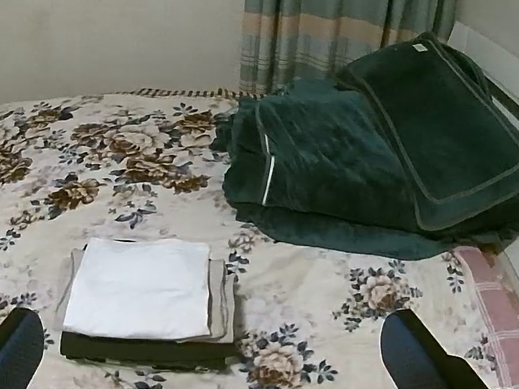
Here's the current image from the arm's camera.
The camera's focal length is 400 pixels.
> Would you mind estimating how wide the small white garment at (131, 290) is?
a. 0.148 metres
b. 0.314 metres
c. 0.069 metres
b. 0.314 metres
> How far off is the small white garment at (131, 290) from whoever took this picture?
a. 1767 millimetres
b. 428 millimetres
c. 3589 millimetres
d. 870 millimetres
d. 870 millimetres
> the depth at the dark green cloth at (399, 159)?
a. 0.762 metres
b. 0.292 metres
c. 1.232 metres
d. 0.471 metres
c. 1.232 metres
